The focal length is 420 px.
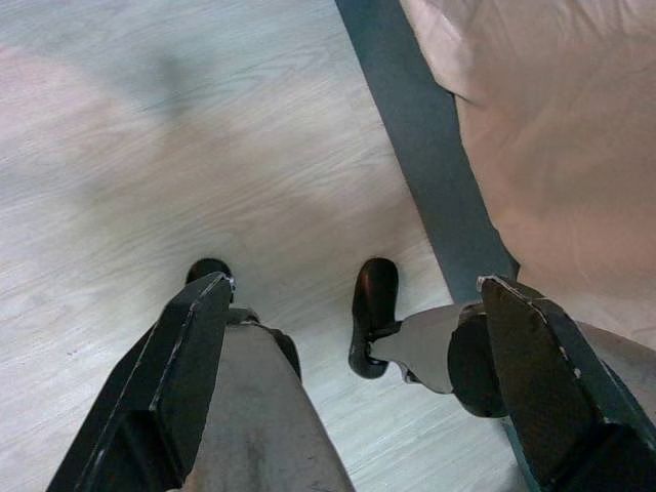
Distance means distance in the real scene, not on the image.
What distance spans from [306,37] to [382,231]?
30.7 centimetres

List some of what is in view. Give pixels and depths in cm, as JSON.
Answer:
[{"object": "pale wooden floor", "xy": [175, 133], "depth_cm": 56.6}]

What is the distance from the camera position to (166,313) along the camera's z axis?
0.278 feet

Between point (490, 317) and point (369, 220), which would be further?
point (369, 220)

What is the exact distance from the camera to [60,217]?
53.5cm

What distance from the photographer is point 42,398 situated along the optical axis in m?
0.551

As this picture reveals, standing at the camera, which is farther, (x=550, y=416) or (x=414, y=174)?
(x=414, y=174)

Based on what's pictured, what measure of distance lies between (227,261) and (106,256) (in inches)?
6.18

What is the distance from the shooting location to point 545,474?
0.076 m

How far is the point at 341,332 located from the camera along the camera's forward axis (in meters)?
0.635

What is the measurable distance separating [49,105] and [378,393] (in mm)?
620

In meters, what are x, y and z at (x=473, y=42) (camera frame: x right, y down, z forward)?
(0.142, -0.200, 0.409)

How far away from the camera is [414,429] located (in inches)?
26.60

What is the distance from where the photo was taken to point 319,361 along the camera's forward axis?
629 mm

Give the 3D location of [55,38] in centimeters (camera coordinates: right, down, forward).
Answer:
(-36.2, -27.3, 54.8)

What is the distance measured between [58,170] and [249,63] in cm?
29.1

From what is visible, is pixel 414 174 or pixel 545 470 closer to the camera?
pixel 545 470

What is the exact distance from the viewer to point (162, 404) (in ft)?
0.224
